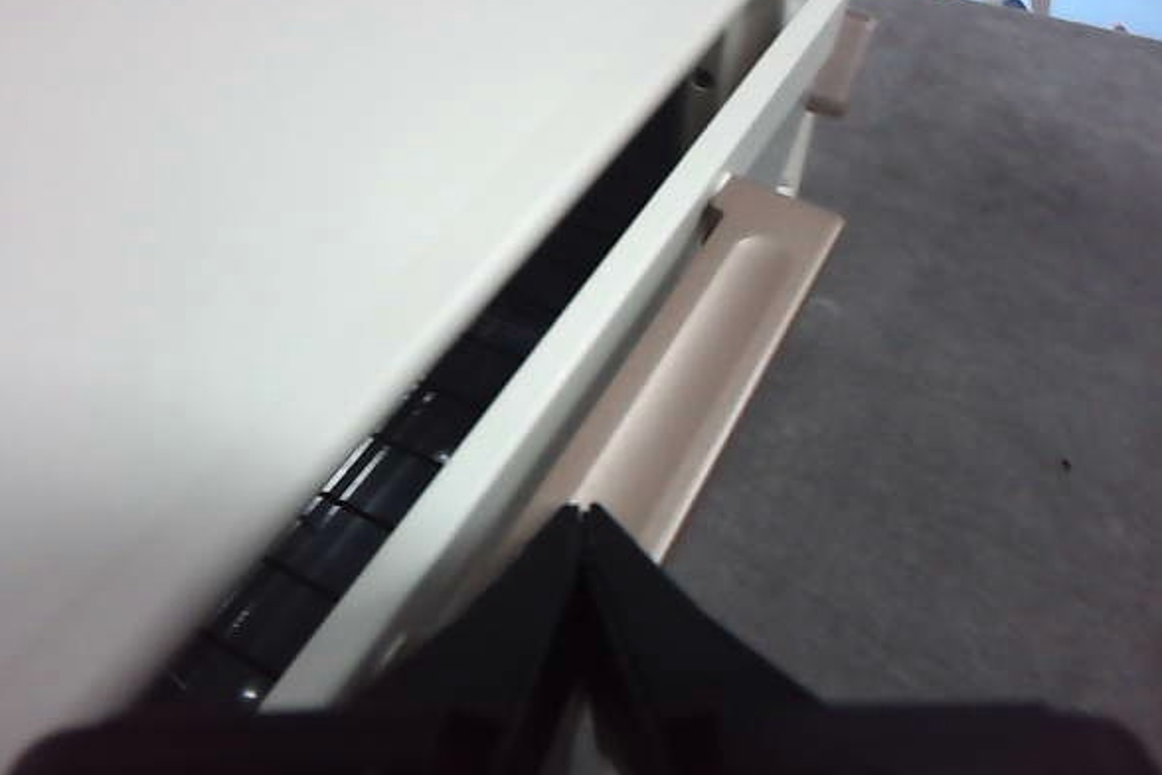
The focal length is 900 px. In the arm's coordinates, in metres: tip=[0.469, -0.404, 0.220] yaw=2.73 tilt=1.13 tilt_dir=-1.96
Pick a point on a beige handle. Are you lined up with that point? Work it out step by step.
Beige handle: at (641, 453)
Where the gripper would land, going straight down: (587, 570)
Gap right in the picture ≈ 0.009 m
Gap up in the picture ≈ 0.025 m
Picture right, in the arm's axes = (cos(yaw), sin(yaw)) = (cos(2.73), sin(2.73)) = (-0.916, 0.400)
Picture up, in the arm's axes = (-sin(yaw), cos(yaw)) = (-0.400, -0.916)
Move = gap right * picture right + gap up * picture up = 0.009 * (-0.916, 0.400) + 0.025 * (-0.400, -0.916) = (-0.018, -0.019) m
Target = tip + move = (0.469, -0.404) + (-0.018, -0.019) = (0.451, -0.423) m
Length of the move = sqrt((-0.018)^2 + (-0.019)^2) = 0.026 m
Lined up (within 0.02 m)? 0.026 >= 0.02, so no
